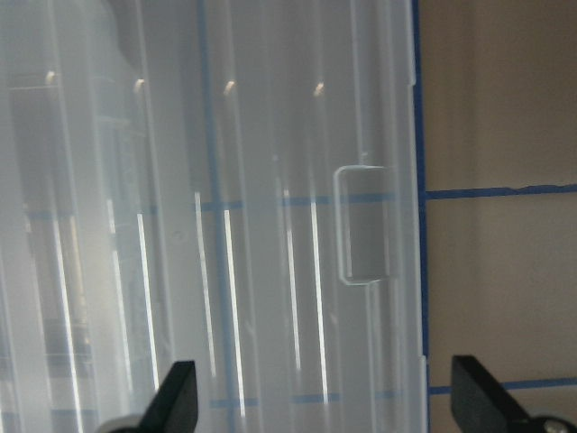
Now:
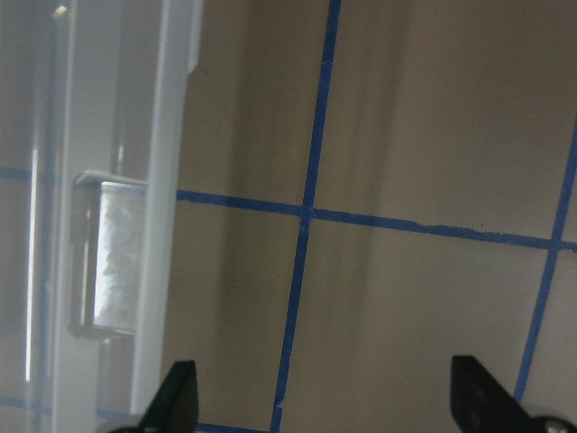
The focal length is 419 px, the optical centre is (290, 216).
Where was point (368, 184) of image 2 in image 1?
[466, 164]
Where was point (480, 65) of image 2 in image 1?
[536, 55]
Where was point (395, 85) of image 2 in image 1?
[473, 82]
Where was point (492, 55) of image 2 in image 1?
[543, 46]
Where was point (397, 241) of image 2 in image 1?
[497, 205]
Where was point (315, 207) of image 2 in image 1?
[427, 190]
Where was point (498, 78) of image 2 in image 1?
[551, 62]
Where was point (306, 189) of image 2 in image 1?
[417, 177]
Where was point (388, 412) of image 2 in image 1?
[515, 352]
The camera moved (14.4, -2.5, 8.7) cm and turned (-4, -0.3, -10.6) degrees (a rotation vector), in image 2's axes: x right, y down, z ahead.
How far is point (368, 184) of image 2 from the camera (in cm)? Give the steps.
Match in image 1: (466, 164)
Lens distortion: small
Without the rotation = (466, 164) rotated by (4, 0.3, 10.6) degrees = (479, 168)
Shift in x = 479 - 368 = 111 px
Pixels from centre = 479 - 290 = 189 px
Depth = (focal length · move right - pixels from centre · move ahead) / shift = (419 · 14.4 - 189 · 8.7) / 111 = (6033.6 - 1644.3) / 111 = 4389.3 / 111 = 39.5 cm
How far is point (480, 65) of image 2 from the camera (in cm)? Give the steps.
Match in image 1: (536, 55)
Lens distortion: small
Without the rotation = (536, 55) rotated by (4, 0.3, 10.6) degrees = (574, 70)
Shift in x = 574 - 480 = 94 px
Pixels from centre = 574 - 290 = 284 px
Depth = (focal length · move right - pixels from centre · move ahead) / shift = (419 · 14.4 - 284 · 8.7) / 94 = (6033.6 - 2470.8) / 94 = 3562.8 / 94 = 37.9 cm
